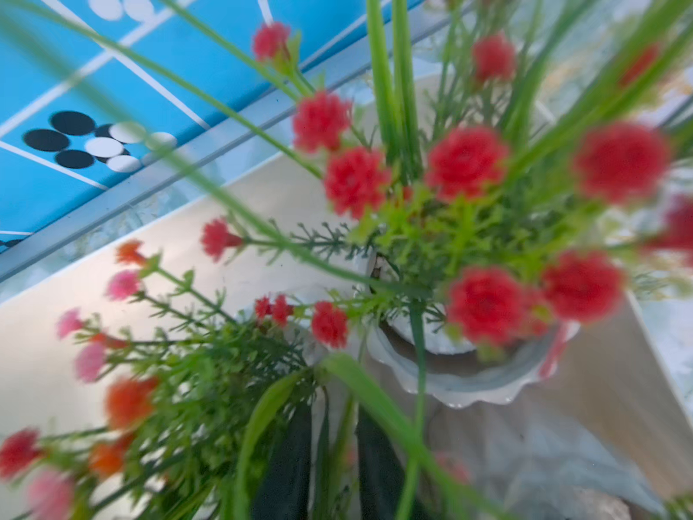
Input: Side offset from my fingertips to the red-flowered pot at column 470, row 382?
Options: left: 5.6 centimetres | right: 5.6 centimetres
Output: right: 5.6 centimetres
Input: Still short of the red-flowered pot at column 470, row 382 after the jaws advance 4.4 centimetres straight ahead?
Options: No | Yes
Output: No
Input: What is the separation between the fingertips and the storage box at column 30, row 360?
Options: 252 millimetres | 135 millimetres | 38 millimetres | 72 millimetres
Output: 252 millimetres
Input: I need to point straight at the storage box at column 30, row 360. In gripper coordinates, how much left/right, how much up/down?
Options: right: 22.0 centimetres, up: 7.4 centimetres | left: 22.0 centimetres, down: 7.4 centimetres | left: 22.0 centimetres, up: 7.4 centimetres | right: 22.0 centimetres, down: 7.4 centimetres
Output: left: 22.0 centimetres, down: 7.4 centimetres
